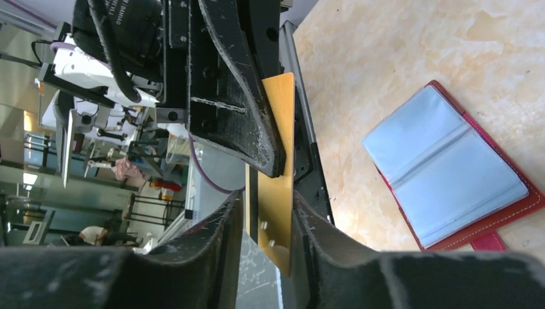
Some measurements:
the red cover at <530, 204> depth: 202 millimetres
the red cover at <530, 204> left/right of gripper: right
